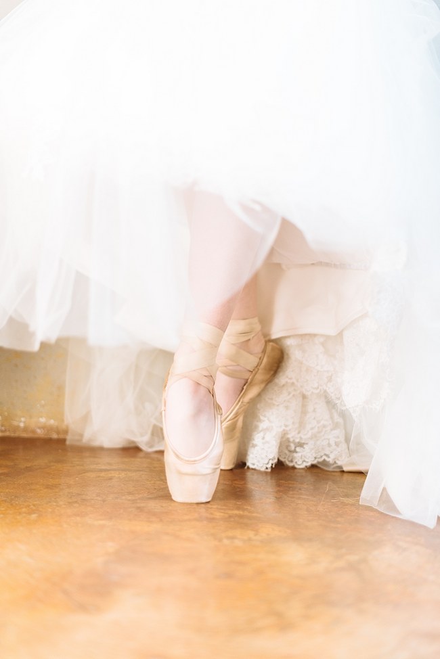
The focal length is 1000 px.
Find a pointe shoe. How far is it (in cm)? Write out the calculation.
Position in the image: (208, 463)
Endpoints: (190, 502), (201, 323)
Size in pixels = √((201 - 190)² + (502 - 323)²) = 179 px
Physical size ≈ 22.0 cm
Distance from the camera = focal length × physical size / size in pixels = 1000 × 22.0 / 179 = 122.9 cm
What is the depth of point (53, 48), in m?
1.228
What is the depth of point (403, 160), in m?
1.193
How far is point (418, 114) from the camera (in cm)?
124.0
